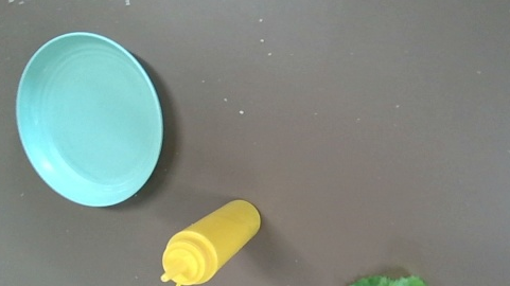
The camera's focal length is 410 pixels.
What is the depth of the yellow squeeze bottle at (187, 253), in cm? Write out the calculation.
Actual size ≈ 4.6 cm
Edge pixels: (170, 239), (212, 274)
Size in pixels = sqrt((212 - 170)^2 + (274 - 239)^2) = 55 px
Depth = focal length * actual size / size in pixels = 410 * 4.6 / 55 = 34.3 cm
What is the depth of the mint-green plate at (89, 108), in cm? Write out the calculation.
Actual size ≈ 19.8 cm
Edge pixels: (90, 33), (90, 206)
Size in pixels = 206 - 33 = 173 px
Depth = focal length * actual size / size in pixels = 410 * 19.8 / 173 = 46.9 cm
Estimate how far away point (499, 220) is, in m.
0.402
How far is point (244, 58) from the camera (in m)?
0.433
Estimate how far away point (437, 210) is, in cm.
41.5
